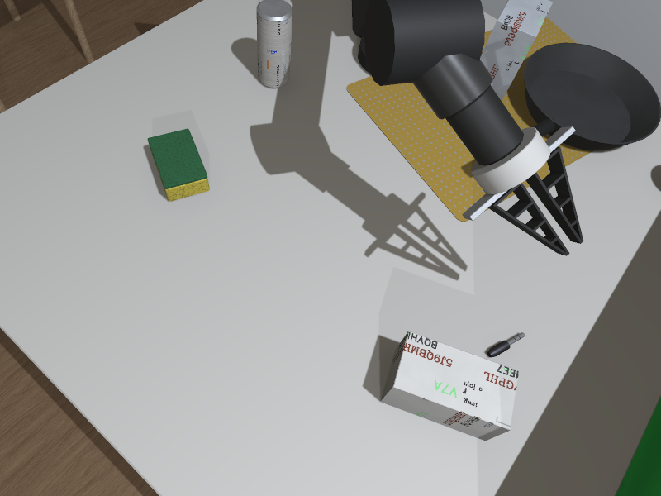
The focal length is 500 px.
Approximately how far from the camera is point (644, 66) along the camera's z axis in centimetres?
115.4

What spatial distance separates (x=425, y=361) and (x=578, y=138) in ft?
1.61

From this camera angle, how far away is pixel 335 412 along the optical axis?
596 mm

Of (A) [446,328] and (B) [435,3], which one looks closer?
(B) [435,3]

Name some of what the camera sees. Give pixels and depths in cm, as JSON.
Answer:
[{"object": "sponge", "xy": [178, 164], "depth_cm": 70.3}, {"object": "box", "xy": [451, 387], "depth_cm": 55.2}, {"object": "plug", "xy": [503, 345], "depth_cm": 64.8}]

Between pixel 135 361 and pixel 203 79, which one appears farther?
pixel 203 79

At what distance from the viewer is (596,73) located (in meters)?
0.94

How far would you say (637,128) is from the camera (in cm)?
86.9

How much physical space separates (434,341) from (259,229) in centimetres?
28.7

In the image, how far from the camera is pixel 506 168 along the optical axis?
462mm

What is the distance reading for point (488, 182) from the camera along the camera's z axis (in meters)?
0.48

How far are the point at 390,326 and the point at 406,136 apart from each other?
1.084 ft

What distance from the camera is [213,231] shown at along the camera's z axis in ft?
2.29

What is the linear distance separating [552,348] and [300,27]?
0.69m

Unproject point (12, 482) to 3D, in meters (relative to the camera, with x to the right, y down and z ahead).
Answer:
(-0.762, 0.562, 1.211)

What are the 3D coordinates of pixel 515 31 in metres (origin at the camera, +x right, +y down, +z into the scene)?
(0.264, -0.308, 0.720)

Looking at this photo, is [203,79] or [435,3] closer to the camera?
[435,3]

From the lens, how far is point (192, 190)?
712mm
